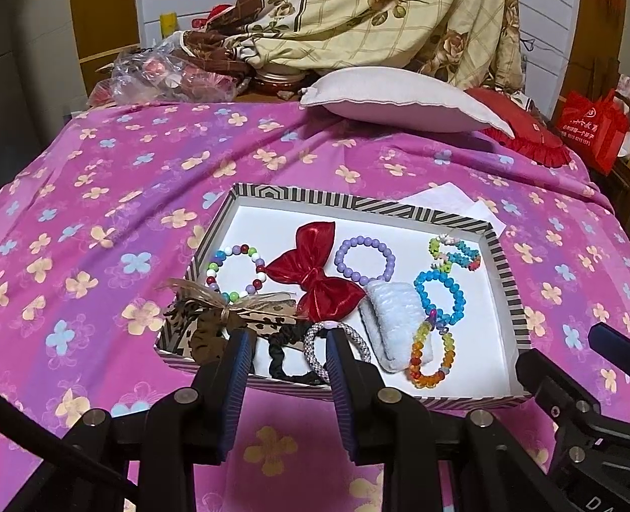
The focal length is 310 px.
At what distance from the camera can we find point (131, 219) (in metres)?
0.339

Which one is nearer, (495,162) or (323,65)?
(495,162)

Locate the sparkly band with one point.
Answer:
[315, 341]

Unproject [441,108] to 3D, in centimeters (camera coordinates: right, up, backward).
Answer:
(23.4, 26.5, -48.1)

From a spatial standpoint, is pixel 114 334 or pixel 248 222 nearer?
pixel 114 334

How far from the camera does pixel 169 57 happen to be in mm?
709

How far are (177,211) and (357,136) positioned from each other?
14.26 inches

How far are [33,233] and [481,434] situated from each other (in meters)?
0.554

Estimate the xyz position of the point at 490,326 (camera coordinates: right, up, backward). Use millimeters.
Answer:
(193, -76, -292)

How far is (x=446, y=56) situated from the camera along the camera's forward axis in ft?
2.503

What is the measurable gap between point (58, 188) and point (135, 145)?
175mm

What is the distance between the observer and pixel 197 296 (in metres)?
0.243

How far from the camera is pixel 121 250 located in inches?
12.69

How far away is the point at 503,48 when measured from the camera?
732mm

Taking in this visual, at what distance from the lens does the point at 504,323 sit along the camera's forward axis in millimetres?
285

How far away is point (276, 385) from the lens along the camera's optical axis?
0.215 metres

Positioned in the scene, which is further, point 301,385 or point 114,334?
point 114,334

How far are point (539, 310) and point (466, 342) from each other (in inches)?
5.42
